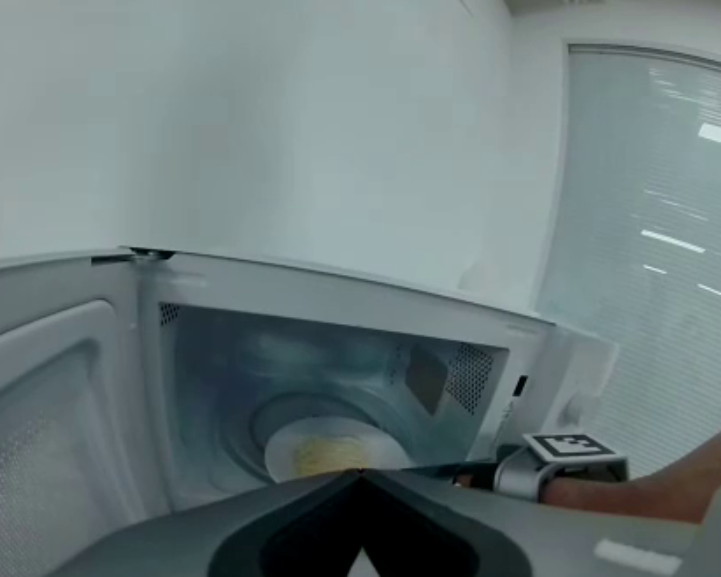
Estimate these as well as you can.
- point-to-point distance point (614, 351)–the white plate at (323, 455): 32.9 centimetres
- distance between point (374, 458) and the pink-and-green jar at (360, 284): Pink-and-green jar not visible
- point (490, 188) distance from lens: 101.7 centimetres
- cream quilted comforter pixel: Cream quilted comforter not found
